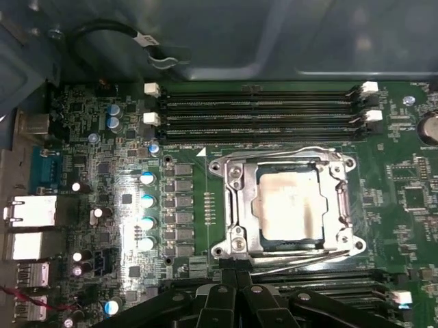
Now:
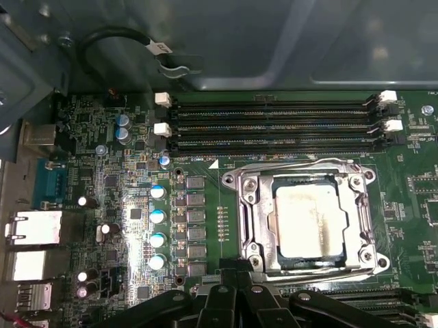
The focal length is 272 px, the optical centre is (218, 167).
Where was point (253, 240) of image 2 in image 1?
[238, 224]
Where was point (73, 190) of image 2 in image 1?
[67, 176]
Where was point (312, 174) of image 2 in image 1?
[295, 162]
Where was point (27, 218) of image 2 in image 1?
[23, 202]
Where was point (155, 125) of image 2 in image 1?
[144, 114]
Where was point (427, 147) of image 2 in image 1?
[407, 136]
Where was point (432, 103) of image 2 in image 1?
[413, 94]
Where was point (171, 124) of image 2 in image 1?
[160, 113]
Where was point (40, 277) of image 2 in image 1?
[38, 257]
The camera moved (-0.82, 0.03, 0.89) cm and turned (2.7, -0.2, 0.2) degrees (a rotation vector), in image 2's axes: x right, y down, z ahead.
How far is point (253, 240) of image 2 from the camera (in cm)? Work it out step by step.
Same point in image 1: (238, 224)
Lens distortion: small
With the camera's turn undone = (238, 224) rotated by (-2.7, 0.2, -0.2) degrees = (239, 237)
Disparity in x = 239 − 253 = -14 px
Pixels from centre = 239 − 218 = 21 px
Depth = (focal length × move right − pixels from centre × move ahead) / disparity = (272 × (-0.82) − 21 × 0.89) / (-14) = (-223.04 − 18.69) / (-14) = -241.73 / (-14) = 17.3 cm
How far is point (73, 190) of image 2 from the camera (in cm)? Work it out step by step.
Same point in image 1: (67, 176)
Lens distortion: small
With the camera's turn undone = (67, 176) rotated by (-2.7, 0.2, -0.2) degrees = (68, 189)
Disparity in x = 68 − 73 = -5 px, too small to triangulate
Estimated depth ≈ 17.2 cm
